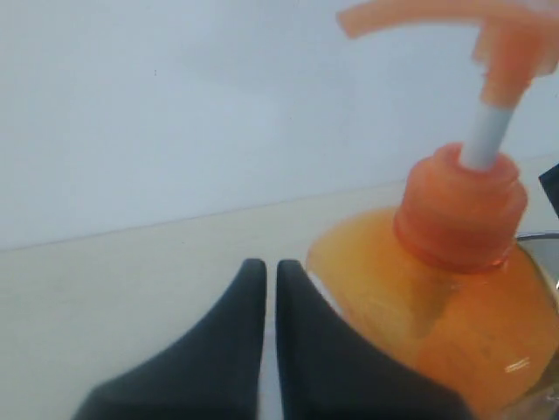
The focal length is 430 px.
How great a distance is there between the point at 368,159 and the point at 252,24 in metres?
0.225

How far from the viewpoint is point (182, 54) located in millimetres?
389

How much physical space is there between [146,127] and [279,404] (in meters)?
0.269

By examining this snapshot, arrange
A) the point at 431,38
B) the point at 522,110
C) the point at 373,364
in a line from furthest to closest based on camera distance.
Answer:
the point at 522,110 > the point at 431,38 > the point at 373,364

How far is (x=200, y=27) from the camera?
1.251 feet

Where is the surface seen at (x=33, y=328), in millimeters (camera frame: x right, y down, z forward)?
(-208, 118, 372)

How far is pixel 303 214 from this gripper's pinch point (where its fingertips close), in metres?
0.387

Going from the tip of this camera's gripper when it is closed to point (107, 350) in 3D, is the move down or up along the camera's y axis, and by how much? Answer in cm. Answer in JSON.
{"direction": "down", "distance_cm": 9.9}

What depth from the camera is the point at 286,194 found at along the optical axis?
20.49 inches

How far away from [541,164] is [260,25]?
0.442 meters

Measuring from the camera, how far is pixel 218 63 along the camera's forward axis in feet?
1.326

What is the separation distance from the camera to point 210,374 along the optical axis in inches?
2.40

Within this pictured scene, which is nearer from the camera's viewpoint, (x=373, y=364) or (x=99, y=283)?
(x=373, y=364)

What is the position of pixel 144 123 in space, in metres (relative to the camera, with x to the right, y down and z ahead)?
(-0.127, -0.063, 0.411)

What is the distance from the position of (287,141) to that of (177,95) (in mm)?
132

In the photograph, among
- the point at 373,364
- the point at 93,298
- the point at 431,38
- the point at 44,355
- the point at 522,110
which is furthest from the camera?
the point at 522,110

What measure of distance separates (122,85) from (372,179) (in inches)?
12.66

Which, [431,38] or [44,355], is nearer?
[44,355]

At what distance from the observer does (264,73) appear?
1.397 ft

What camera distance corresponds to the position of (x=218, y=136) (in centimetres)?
44.5

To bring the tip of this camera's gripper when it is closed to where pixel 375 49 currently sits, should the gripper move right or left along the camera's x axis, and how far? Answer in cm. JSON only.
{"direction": "right", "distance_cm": 10.0}

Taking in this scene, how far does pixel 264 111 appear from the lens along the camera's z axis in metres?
0.448

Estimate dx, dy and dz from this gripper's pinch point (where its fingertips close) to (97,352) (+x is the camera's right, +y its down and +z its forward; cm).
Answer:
(-14.8, 10.0, 23.4)

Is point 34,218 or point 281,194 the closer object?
point 34,218

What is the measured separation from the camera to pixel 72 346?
0.358m

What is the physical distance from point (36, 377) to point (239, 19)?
33.8 centimetres

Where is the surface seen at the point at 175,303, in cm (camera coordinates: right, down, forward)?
(-9.4, 10.3, 39.6)
